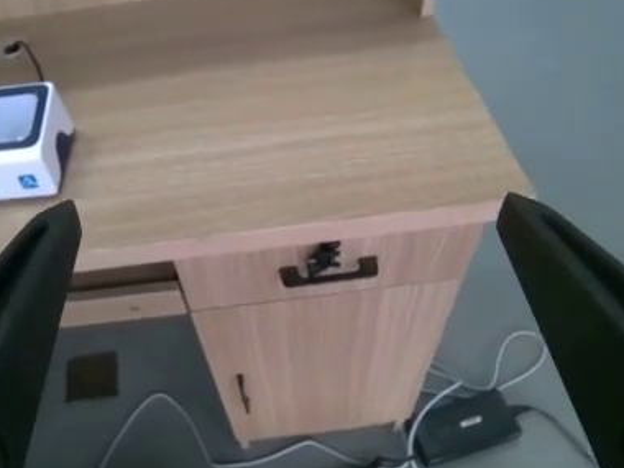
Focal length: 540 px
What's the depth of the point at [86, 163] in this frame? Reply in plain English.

As far as I can tell, the point at [86, 163] is 51.0 cm from the camera.

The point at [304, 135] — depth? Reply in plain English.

The point at [304, 135] is at a depth of 54.7 cm.

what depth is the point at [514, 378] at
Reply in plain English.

The point at [514, 378] appears at a camera distance of 120.8 cm.

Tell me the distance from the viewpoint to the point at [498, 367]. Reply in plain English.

Relative to the camera, the point at [498, 367] sits at a depth of 121.9 cm.

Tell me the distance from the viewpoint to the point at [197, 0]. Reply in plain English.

The point at [197, 0] has a depth from the camera of 67.4 cm.

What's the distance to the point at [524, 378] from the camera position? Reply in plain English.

The range from the camera to the point at [524, 378] is 121.2 cm.

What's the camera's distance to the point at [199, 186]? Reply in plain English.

The camera is separated from the point at [199, 186] by 49.8 cm.

